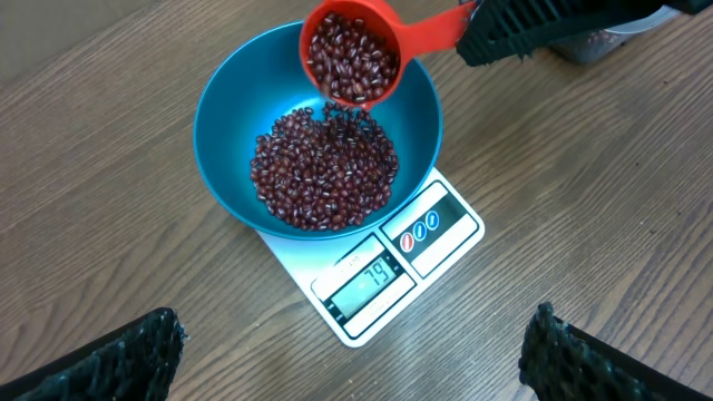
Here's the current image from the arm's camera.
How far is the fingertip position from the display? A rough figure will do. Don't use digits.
twenty centimetres

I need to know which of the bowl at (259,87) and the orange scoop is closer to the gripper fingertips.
the orange scoop

